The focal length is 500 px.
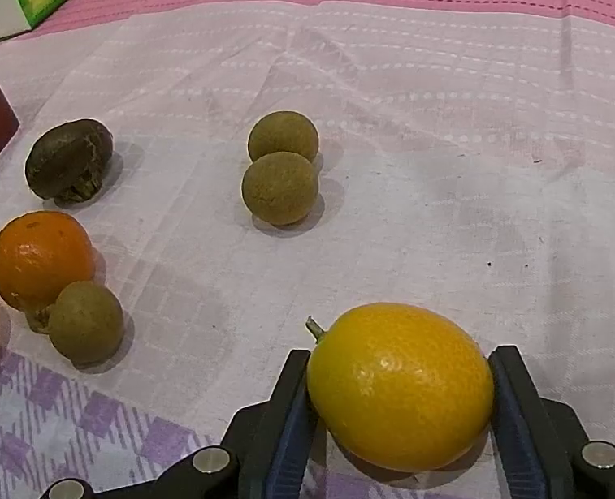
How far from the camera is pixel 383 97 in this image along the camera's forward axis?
20.2 centimetres

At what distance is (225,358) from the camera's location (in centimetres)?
14.2

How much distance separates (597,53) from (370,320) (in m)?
0.191

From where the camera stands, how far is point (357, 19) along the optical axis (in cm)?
25.3

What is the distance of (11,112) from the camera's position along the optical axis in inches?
10.40

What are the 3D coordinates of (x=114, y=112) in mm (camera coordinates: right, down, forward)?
(-105, -70, 244)

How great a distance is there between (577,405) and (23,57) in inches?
17.52

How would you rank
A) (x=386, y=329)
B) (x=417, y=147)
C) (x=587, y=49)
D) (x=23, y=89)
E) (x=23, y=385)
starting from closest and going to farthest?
(x=386, y=329)
(x=23, y=385)
(x=417, y=147)
(x=587, y=49)
(x=23, y=89)

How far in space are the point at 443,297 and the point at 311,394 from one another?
0.172 ft

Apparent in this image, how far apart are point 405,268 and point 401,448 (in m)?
0.065

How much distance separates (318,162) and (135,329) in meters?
0.089

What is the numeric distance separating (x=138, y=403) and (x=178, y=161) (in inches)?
4.12

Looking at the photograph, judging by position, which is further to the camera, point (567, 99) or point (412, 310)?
point (567, 99)

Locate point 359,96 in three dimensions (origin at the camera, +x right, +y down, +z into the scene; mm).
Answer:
(21, -66, 206)

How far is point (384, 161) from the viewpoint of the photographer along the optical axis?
0.177 meters

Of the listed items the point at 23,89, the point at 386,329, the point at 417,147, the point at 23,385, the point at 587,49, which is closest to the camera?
the point at 386,329

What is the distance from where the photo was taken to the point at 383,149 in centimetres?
18.2

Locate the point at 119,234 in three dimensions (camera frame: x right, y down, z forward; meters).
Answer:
(-0.073, -0.005, 0.184)

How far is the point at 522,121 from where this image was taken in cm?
17.7

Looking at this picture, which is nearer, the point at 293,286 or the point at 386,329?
the point at 386,329

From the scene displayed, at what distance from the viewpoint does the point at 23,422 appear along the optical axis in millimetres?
141

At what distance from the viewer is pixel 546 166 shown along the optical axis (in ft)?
0.524

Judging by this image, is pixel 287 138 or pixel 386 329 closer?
pixel 386 329
